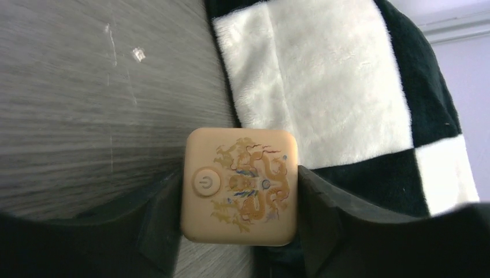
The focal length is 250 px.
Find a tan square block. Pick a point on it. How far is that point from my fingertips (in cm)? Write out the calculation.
Where the fingertips would meet: at (240, 170), depth ≈ 14.9 cm
Tan square block: at (240, 185), depth ≈ 11.3 cm
Ahead = object depth − fingertip depth = 11.3 − 14.9 = -3.6 cm
Right of the fingertips ≈ 0.0 cm
Down from the fingertips ≈ 0.2 cm
Straight-line distance = √(ahead² + right² + down²) = √((-3.6)² + 0.0² + 0.2²) = 3.6 cm
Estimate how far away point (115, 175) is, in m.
0.106
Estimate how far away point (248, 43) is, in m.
0.206
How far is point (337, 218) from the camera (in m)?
0.082
